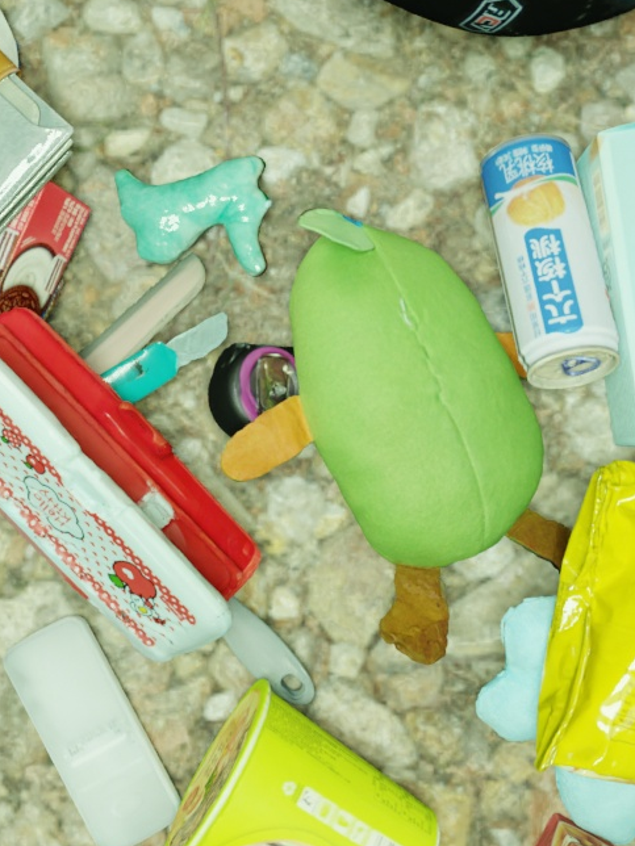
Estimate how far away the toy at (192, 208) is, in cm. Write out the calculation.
Opposite edges: (119, 205), (270, 205)
True size: about 8.9 cm
Size in the image = 270 - 119 = 151 px
Focal length: about 1210 px
Depth = focal length * true size / size in the image = 1210 * 8.9 / 151 = 71.3 cm
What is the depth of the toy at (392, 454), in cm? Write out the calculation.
Opposite edges: (293, 284), (561, 563)
True size: about 21.3 cm
Size in the image = sqrt((561 - 293)^2 + (563 - 284)^2) = 387 px
Depth = focal length * true size / size in the image = 1210 * 21.3 / 387 = 66.6 cm
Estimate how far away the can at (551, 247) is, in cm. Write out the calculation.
Opposite edges: (525, 137), (575, 386)
True size: about 14.0 cm
Size in the image = sqrt((575 - 525)^2 + (386 - 137)^2) = 254 px
Depth = focal length * true size / size in the image = 1210 * 14.0 / 254 = 66.7 cm
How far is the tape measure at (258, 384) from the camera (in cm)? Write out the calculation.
Opposite edges: (232, 343), (232, 436)
True size: about 5.3 cm
Size in the image = 436 - 343 = 93 px
Depth = focal length * true size / size in the image = 1210 * 5.3 / 93 = 69.0 cm
